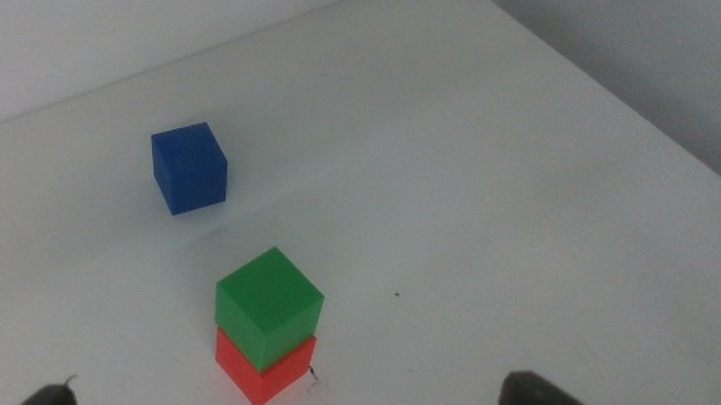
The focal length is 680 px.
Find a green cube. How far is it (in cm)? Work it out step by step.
Location: (268, 298)
Opposite edges: (236, 270), (299, 344)
Size in the image = √((299 − 236)² + (344 − 270)²) = 97 px
True size ≈ 6.5 cm
Distance = focal length × true size / size in the image = 680 × 6.5 / 97 = 45.6 cm
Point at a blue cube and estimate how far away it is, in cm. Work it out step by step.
Location: (187, 154)
Opposite edges: (179, 129), (200, 207)
Size in the image = √((200 − 179)² + (207 − 129)²) = 81 px
True size ≈ 6.9 cm
Distance = focal length × true size / size in the image = 680 × 6.9 / 81 = 57.9 cm
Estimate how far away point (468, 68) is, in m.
0.720
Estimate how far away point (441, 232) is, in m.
0.593
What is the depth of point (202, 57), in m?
0.709
